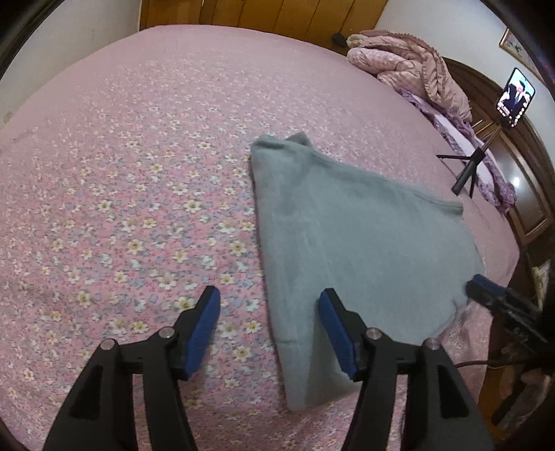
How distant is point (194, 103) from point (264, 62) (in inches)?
11.56

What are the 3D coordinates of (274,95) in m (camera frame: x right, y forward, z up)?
(0.010, 0.271, 0.213)

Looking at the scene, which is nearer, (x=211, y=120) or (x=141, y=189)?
(x=141, y=189)

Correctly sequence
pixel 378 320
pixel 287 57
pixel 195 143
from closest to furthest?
pixel 378 320, pixel 195 143, pixel 287 57

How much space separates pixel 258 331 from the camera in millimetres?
121

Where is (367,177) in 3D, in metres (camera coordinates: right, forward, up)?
(0.101, 0.194, 0.060)

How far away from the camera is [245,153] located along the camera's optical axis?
189mm

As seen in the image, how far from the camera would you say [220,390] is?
3.85 inches

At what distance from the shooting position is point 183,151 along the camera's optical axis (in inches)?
6.81

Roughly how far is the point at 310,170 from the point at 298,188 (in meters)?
0.027

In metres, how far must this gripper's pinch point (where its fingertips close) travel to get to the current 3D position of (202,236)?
0.058

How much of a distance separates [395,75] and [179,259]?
4.361 ft

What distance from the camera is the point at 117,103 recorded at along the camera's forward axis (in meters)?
0.190

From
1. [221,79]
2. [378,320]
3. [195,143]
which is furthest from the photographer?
[221,79]

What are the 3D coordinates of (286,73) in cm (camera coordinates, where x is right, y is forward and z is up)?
(4.0, 35.2, 34.5)

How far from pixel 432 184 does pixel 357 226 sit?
265mm

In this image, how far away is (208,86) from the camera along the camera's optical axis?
9.66 inches

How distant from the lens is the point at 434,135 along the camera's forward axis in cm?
55.4

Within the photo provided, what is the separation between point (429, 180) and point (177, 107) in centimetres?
41.2

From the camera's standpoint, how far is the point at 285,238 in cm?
14.3

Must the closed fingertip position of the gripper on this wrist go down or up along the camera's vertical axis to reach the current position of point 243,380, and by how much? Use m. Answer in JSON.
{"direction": "down", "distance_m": 0.049}

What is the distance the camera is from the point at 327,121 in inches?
10.53

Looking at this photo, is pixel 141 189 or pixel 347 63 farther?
pixel 347 63

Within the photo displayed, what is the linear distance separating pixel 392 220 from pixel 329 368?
0.151 m

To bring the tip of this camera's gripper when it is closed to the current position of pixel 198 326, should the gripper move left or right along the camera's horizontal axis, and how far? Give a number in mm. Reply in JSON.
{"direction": "left", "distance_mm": 30}

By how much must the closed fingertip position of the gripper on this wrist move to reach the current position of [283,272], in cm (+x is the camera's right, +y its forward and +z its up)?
(1.0, 0.2, 1.2)

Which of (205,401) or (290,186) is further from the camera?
(290,186)
